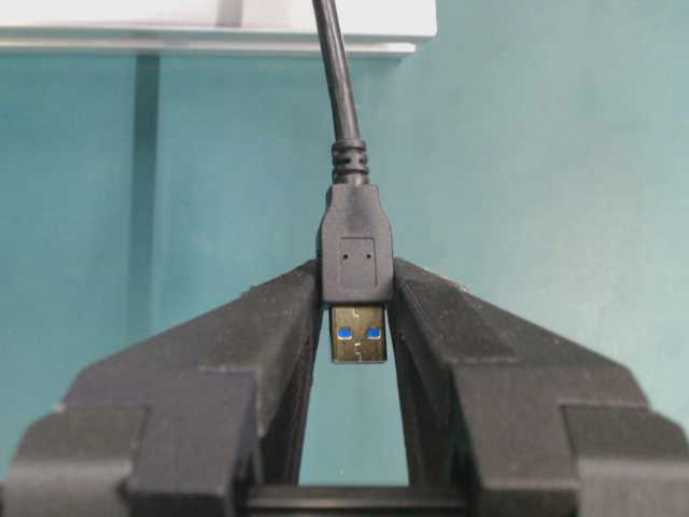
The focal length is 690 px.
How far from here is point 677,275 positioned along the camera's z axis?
0.850ft

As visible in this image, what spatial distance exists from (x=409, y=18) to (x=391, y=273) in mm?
102

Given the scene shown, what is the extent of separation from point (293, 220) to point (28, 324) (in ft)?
0.286

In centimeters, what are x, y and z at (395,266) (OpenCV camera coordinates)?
(1.3, 0.3, 13.8)

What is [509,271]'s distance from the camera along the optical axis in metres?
0.242

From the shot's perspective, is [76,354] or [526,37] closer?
[76,354]

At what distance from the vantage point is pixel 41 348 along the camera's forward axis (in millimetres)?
207

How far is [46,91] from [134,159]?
3.2cm

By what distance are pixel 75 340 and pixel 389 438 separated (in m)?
0.107

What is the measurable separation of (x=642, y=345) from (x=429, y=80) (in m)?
0.127

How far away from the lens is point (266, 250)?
22.3 cm

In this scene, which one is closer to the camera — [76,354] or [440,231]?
[76,354]

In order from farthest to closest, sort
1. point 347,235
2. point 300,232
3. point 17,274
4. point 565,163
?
point 565,163, point 300,232, point 17,274, point 347,235

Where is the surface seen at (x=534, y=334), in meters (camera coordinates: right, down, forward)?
(0.032, 0.013, 0.110)

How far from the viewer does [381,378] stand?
0.232 meters

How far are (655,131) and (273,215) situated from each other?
14.7 cm

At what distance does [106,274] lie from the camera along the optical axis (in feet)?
0.692

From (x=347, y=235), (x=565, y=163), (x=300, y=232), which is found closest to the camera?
(x=347, y=235)

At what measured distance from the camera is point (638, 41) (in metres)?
0.253

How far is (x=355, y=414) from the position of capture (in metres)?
0.231

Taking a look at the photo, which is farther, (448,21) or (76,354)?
(448,21)

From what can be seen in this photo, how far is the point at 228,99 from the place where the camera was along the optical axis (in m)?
0.219

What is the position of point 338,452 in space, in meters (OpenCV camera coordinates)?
(0.002, 0.067, 0.229)
